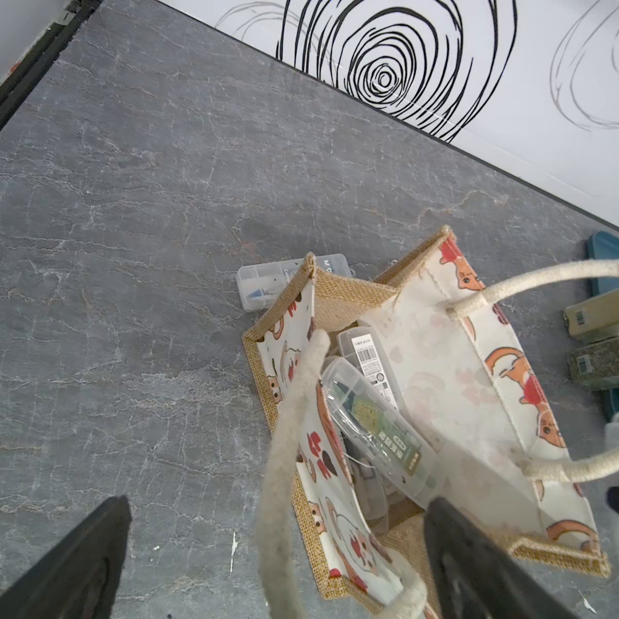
tool tip to the canvas bag at (454,375), distance please
Measure in centimeters.
About 24.0 centimetres.
